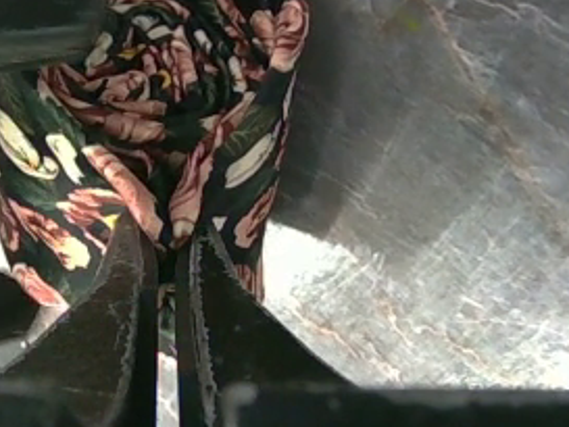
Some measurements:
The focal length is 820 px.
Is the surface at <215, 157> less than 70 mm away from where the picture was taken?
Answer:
No
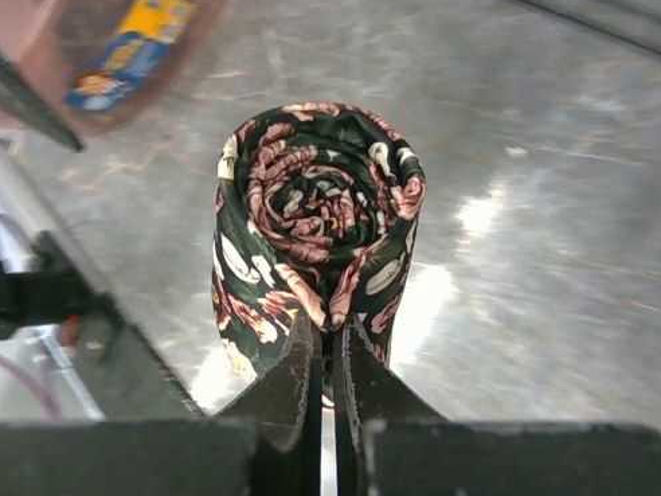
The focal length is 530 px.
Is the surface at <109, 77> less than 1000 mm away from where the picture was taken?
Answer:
Yes
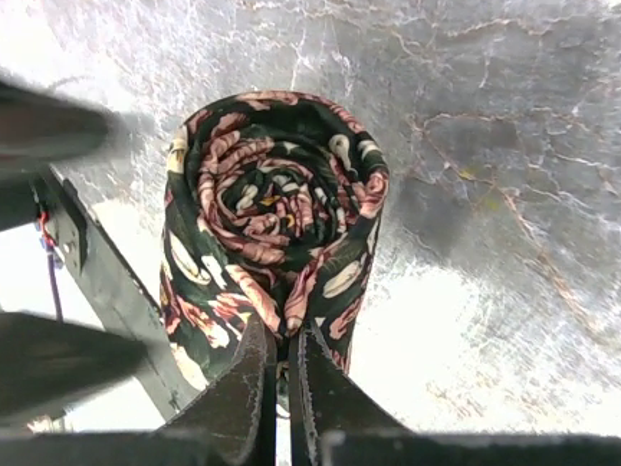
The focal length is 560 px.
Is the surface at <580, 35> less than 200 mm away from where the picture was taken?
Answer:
Yes
